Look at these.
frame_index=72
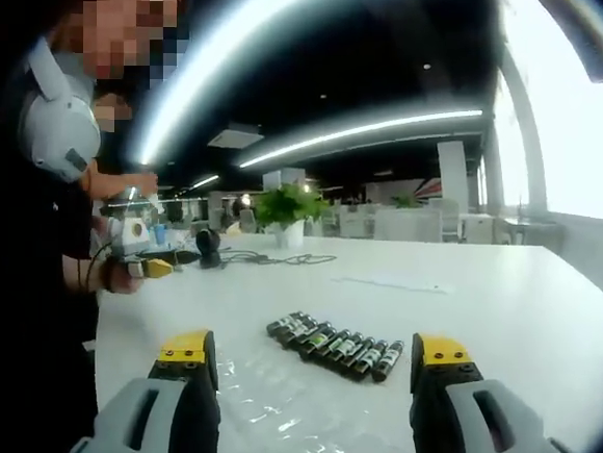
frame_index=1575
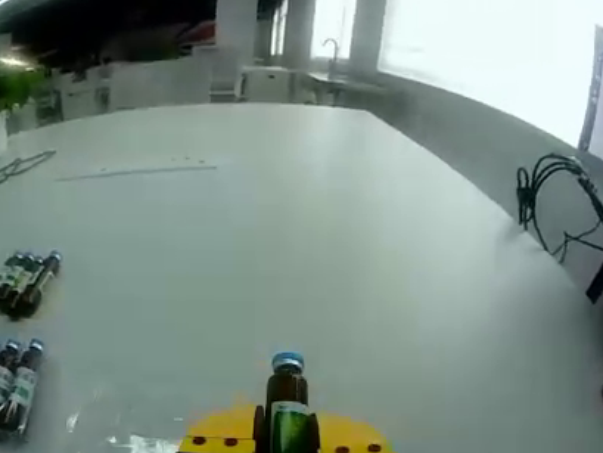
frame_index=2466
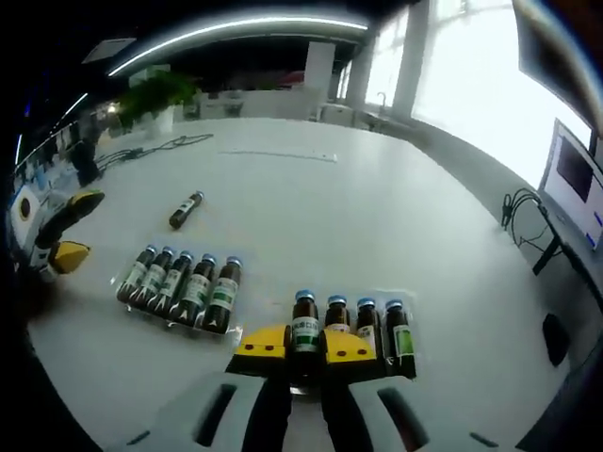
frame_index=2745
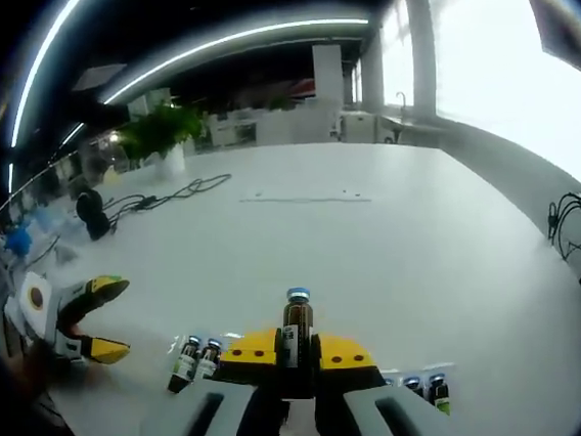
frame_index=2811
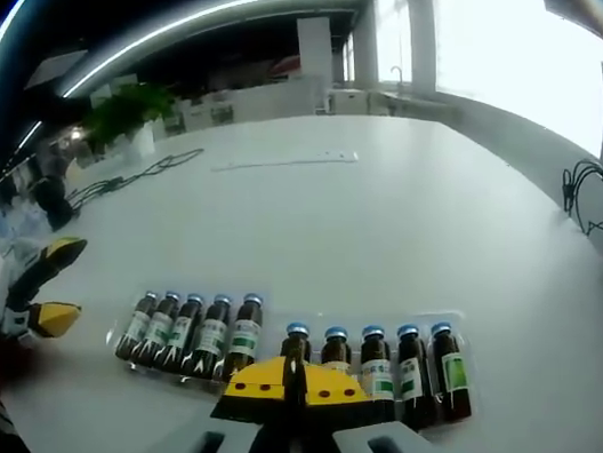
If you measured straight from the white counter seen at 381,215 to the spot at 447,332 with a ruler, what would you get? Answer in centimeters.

17

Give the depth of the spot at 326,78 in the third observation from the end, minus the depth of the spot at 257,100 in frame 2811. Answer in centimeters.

234

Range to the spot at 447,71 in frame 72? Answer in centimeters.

193

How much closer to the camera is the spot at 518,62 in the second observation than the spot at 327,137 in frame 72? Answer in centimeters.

349

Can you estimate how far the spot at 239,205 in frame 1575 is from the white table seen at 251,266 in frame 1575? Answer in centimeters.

11

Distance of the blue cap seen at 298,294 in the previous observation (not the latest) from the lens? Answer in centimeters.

13

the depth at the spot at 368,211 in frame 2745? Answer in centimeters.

40

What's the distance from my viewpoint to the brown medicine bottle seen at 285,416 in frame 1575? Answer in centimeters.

9

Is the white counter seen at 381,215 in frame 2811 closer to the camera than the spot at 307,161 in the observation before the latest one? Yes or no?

Yes

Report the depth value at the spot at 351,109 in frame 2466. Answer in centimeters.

221

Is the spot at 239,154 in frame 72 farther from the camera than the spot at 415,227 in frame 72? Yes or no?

Yes

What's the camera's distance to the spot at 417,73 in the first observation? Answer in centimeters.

215

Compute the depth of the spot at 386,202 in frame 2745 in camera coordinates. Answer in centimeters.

42

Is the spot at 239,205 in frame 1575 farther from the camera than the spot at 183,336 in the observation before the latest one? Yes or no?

Yes

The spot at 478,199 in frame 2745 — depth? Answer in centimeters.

40

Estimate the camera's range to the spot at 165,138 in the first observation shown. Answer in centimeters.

353

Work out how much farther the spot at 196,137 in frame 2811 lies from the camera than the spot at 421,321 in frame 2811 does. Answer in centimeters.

71

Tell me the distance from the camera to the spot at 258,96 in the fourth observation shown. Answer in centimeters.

402

